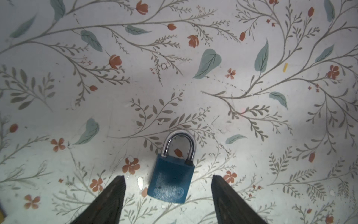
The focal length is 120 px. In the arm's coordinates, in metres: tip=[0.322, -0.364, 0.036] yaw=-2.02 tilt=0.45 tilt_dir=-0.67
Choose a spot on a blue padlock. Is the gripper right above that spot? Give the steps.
Blue padlock: at (170, 184)
Spot straight below the gripper: (164, 170)
Error right in the image ≈ 0.005 m
Error up in the image ≈ -0.012 m
Image right, in the arm's axes = (cos(yaw), sin(yaw)) = (cos(-2.02), sin(-2.02)) = (-0.434, -0.901)
Image up, in the arm's axes = (-sin(yaw), cos(yaw)) = (0.901, -0.434)
Move = error right · image right + error up · image up = 0.005 · (-0.434, -0.901) + (-0.012) · (0.901, -0.434) = (-0.013, 0.001) m
Target = tip + move = (0.322, -0.364) + (-0.013, 0.001) = (0.309, -0.363) m
Distance to move = √((-0.013)² + 0.001²) = 0.013 m
Lined up (within 0.02 m)? 0.013 < 0.02, so yes
